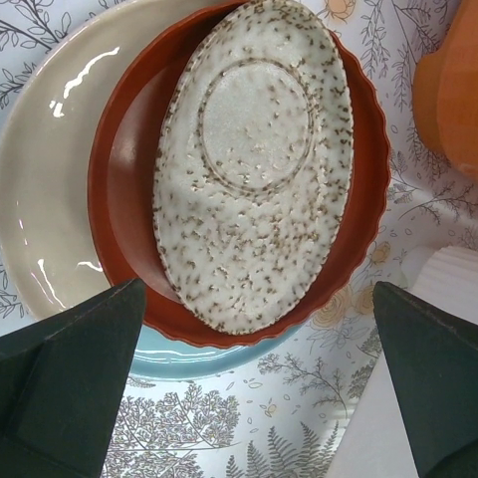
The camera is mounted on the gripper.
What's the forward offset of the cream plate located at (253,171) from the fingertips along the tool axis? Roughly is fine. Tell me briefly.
79 mm more.
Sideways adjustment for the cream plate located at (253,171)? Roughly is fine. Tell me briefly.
That's 4 mm to the left.
